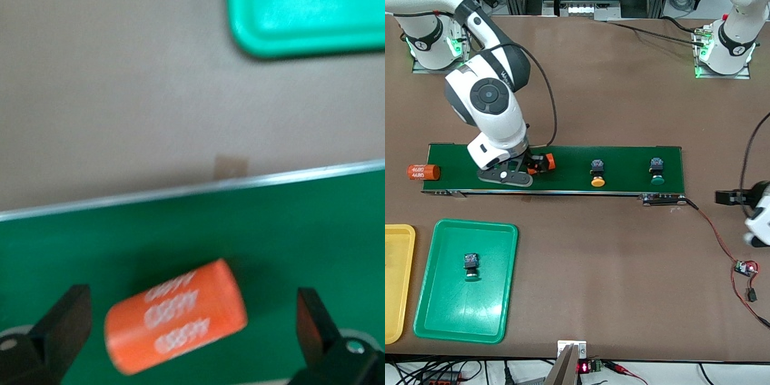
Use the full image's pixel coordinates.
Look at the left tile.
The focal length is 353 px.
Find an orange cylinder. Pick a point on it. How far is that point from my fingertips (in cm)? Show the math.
Where the fingertips would meet: pixel (197, 296), depth ≈ 16.4 cm
Orange cylinder: pixel (174, 315), depth ≈ 20.4 cm
Ahead = object depth − fingertip depth = 20.4 − 16.4 = 4.0 cm
Right of the fingertips ≈ -1.6 cm
Down from the fingertips ≈ 2.6 cm
Straight-line distance = √(ahead² + right² + down²) = √(4.0² + (-1.6)² + 2.6²) = 5.0 cm
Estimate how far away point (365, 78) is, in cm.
29.5
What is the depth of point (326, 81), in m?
0.296
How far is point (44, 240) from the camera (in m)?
0.244
